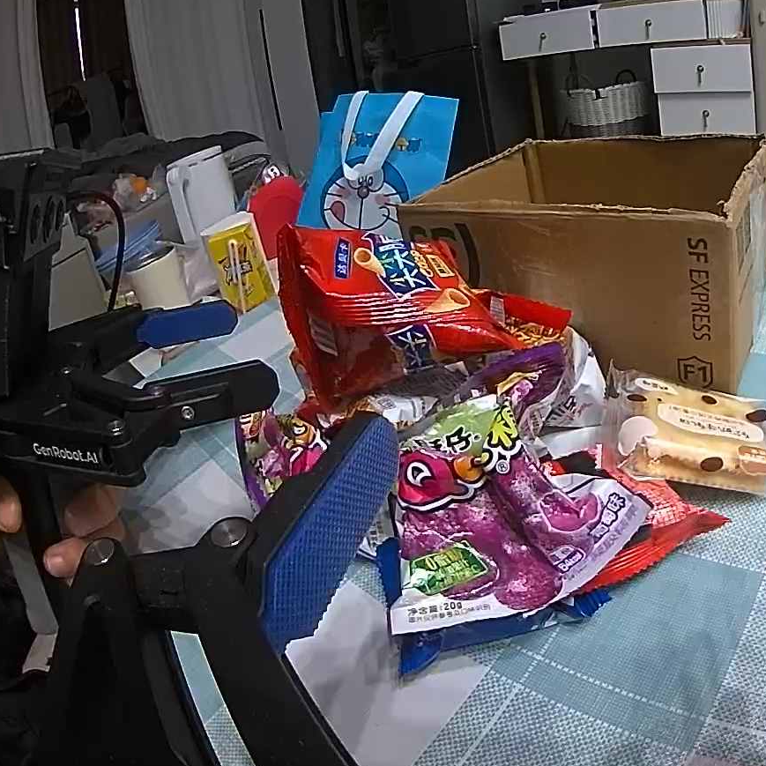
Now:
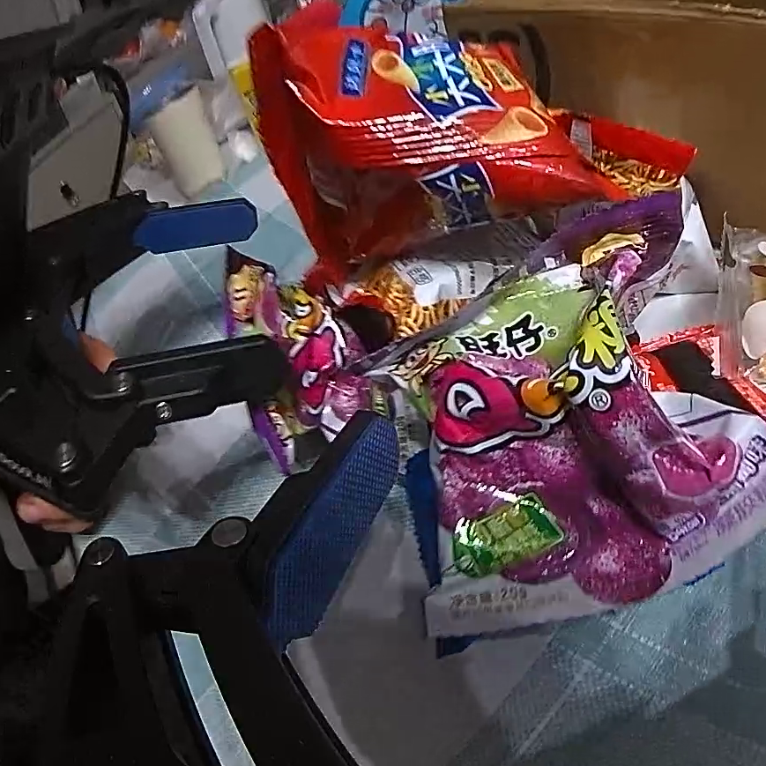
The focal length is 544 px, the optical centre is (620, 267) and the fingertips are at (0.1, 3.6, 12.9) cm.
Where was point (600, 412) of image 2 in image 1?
[503, 475]
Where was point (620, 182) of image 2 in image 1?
[523, 339]
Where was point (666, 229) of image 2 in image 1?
[553, 368]
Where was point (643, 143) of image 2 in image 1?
[537, 311]
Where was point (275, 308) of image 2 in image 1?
[275, 431]
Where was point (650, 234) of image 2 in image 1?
[543, 371]
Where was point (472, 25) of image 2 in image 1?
[419, 222]
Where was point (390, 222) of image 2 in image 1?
[365, 366]
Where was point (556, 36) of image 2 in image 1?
[481, 232]
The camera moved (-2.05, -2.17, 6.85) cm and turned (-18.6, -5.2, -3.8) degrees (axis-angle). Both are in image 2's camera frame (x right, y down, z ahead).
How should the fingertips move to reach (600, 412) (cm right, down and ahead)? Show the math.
Match in image 1: (503, 475)
Lens distortion: too large to triangulate
Depth by eye ≈ 11.6 cm
Right of the camera = (x − centre x) × depth ÷ focal length = (600 − 620) × 11.6 ÷ 544 = -0.4 cm
Down from the camera = (y − centre y) × depth ÷ focal length = (412 − 267) × 11.6 ÷ 544 = 3.1 cm
Offset = (right, down, depth) − fingertips = (-0.4, 3.1, 11.6) − (0.1, 3.6, 12.9) = (-0.5, -0.5, -1.3) cm
Between the fingers? yes
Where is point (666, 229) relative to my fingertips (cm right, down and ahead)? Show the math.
Match in image 1: (553, 368)
Lens distortion: small
Without the rotation = (553, 368) rotated by (18.6, 5.2, 3.8) degrees = (603, 187)
Parallax in x = 603 − 666 = -63 px
Pixels from centre = 603 − 620 = -17 px
Depth = (focal length × move right − pixels from centre × move ahead) ÷ parallax = (544 × (-2.05) − (-17) × 6.85) ÷ (-63) = (-1115.2 − (-116.45)) ÷ (-63) = -998.75 ÷ (-63) = 15.9 cm
Right of the camera = (x − centre x) × depth ÷ focal length = (666 − 620) × 15.9 ÷ 544 = 1.3 cm
Down from the camera = (y − centre y) × depth ÷ focal length = (229 − 267) × 15.9 ÷ 544 = -1.1 cm
Offset = (right, down, depth) − fingertips = (1.3, -1.1, 15.9) − (0.1, 3.6, 12.9) = (1.2, -4.7, 3.0) cm
Between the fingers? no
